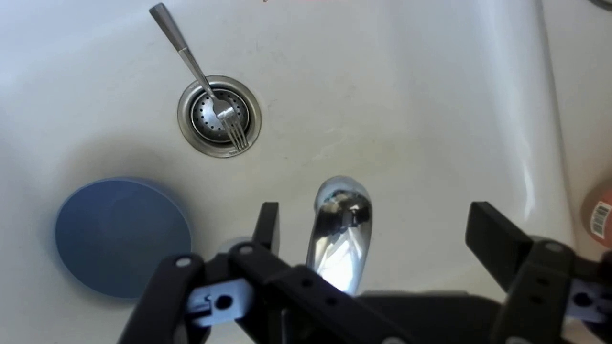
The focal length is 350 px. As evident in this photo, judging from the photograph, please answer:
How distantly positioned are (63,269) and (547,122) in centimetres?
63.4

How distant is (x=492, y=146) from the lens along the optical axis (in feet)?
1.47

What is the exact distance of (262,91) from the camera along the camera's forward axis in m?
0.48

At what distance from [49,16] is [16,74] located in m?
0.09

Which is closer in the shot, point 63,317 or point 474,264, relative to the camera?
point 63,317

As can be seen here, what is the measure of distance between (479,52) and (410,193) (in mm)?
209

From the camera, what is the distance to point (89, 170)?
1.598 feet

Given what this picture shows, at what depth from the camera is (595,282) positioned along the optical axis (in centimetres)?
11.0

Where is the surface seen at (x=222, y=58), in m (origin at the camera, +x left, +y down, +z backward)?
(0.113, -0.153, -0.461)

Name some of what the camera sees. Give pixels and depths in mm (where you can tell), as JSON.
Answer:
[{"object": "chrome nozzle", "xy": [342, 234]}, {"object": "fork", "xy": [191, 62], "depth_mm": 459}, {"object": "blue bowl", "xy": [122, 238], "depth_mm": 500}]

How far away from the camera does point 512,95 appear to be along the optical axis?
0.41 m

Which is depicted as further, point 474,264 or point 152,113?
point 474,264

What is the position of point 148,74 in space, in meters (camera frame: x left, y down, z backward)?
(0.210, -0.130, -0.460)

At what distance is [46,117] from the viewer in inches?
18.05

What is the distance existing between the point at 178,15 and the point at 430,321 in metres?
0.46

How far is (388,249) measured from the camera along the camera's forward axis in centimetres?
54.2

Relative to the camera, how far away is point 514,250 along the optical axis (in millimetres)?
126

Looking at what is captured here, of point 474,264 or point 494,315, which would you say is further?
point 474,264
